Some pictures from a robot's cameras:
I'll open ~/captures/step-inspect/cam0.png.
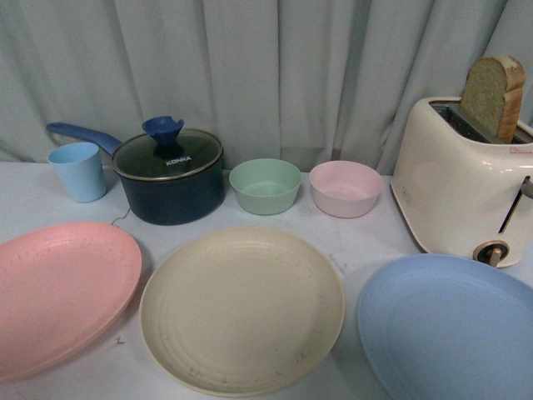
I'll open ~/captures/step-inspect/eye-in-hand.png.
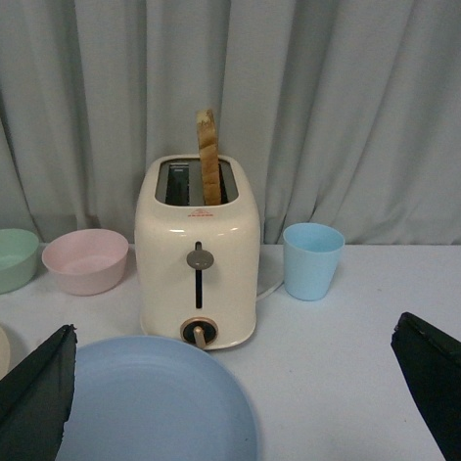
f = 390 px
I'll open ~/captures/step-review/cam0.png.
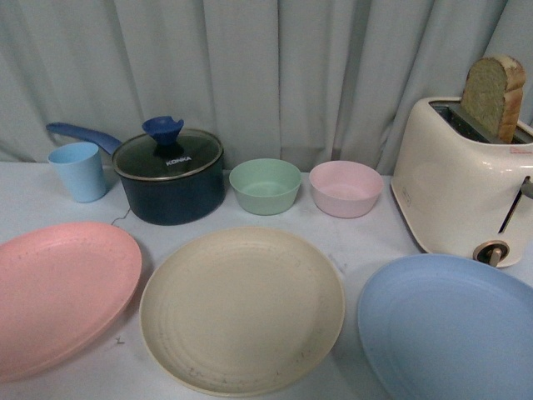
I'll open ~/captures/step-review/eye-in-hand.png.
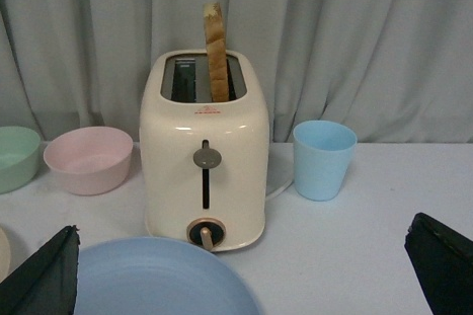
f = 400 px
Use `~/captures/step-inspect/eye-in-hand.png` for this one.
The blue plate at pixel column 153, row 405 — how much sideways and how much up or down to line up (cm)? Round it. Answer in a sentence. Getting the TCP in line with the blue plate at pixel column 153, row 405 takes 4 cm to the left and 25 cm down.
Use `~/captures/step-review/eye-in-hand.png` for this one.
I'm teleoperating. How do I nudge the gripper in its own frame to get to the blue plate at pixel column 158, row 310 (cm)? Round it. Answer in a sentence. The three-part move needed to put the fingertips on the blue plate at pixel column 158, row 310 is 4 cm to the left, 25 cm down and 16 cm forward.
